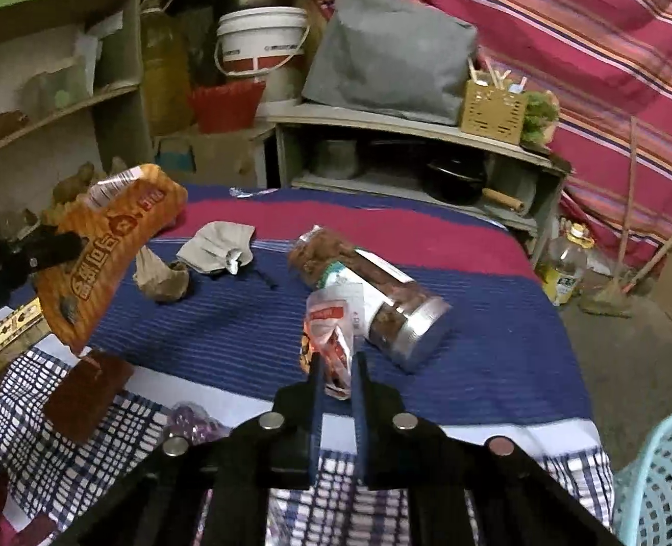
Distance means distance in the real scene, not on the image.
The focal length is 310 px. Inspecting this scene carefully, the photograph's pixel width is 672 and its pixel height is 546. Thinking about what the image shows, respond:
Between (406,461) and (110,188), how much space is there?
192 millimetres

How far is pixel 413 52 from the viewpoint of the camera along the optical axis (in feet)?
1.976

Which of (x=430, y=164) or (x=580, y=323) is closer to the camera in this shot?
(x=430, y=164)

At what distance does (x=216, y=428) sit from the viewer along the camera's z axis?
17.4 cm

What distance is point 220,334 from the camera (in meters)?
0.245

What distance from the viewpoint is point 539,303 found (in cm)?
26.9

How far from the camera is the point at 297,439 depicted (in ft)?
0.232

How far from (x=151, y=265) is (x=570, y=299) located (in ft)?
4.367

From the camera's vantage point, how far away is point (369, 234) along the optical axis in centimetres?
35.4

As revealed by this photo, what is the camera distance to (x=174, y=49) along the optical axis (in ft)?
2.259

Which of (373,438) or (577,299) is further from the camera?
(577,299)

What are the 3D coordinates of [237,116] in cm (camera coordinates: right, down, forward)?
(-25.6, -40.8, 71.6)

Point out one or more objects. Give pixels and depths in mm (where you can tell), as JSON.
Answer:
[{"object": "brown-filled jar", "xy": [376, 290], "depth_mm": 219}, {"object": "striped tablecloth", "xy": [488, 351], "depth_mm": 228}, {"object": "crumpled clear-and-red wrapper", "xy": [335, 330]}, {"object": "orange wrapper", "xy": [105, 245], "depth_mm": 163}]

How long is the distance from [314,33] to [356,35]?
0.299 meters

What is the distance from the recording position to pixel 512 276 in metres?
0.299

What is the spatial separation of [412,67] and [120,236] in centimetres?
73.1

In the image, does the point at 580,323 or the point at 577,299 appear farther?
the point at 577,299

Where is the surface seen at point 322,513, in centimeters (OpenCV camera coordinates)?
(-0.8, 13.6, 13.9)
